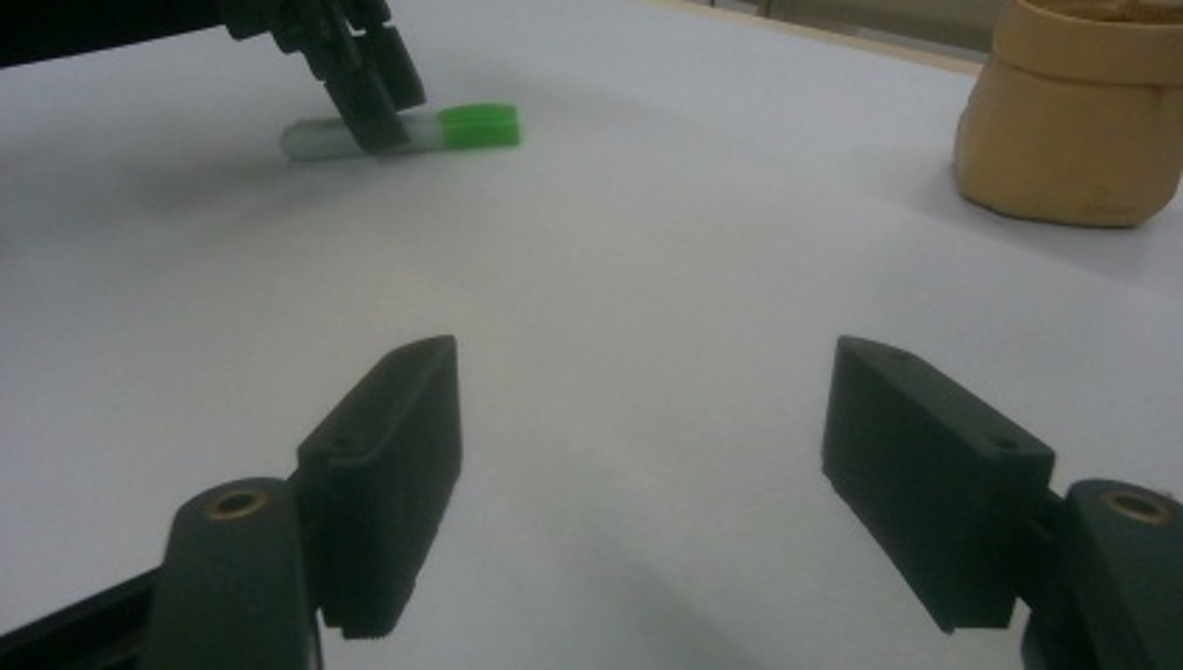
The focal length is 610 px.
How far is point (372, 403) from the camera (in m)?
0.076
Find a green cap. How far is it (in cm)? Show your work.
Pixel: (478, 127)
Edges: (439, 125), (517, 125)
Size in pixels = 517 − 439 = 78 px
Actual size ≈ 4.0 cm
Distance = focal length × actual size / size in pixels = 610 × 4.0 / 78 = 31.3 cm
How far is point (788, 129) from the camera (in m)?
0.328
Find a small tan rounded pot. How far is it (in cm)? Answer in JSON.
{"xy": [1070, 129], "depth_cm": 22.7}
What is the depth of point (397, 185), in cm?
29.1
